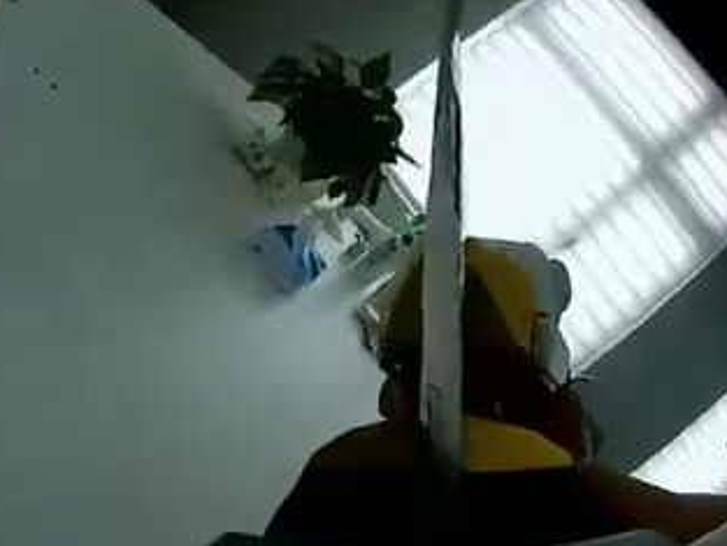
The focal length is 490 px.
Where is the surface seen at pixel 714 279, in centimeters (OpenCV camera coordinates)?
(177.6, 10.5, 205.8)

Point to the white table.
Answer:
(66, 396)

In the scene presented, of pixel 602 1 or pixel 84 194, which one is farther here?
pixel 602 1

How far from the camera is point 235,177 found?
2.968 feet

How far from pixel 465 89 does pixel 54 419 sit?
7.915 feet

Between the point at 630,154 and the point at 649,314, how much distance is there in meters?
0.825

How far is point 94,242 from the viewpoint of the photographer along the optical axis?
425 millimetres

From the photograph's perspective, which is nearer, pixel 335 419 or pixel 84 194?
pixel 84 194

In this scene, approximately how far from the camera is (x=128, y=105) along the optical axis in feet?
2.123

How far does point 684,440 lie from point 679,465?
151mm

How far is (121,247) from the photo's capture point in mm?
465

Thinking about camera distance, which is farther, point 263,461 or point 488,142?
point 488,142

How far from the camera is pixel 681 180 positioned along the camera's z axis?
2099 mm

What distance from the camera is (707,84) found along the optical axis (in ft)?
6.700

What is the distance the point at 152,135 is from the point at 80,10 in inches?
10.84

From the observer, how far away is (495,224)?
7.586 feet

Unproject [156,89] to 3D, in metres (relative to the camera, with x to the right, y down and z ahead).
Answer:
(-0.384, -0.311, 0.787)

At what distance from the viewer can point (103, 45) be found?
2.179 ft
